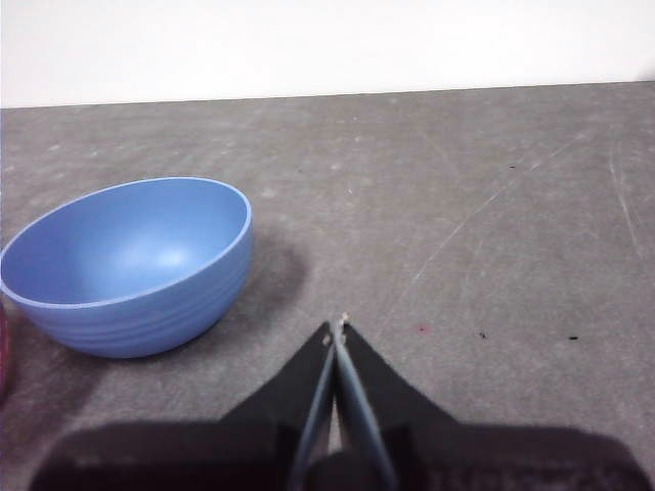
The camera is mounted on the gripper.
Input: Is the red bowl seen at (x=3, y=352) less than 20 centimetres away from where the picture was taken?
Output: No.
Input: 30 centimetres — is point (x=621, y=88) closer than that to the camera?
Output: No.
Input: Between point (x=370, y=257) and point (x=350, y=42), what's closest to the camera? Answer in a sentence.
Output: Point (x=370, y=257) is nearer.
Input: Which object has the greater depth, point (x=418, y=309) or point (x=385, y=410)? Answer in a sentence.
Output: It's point (x=418, y=309).
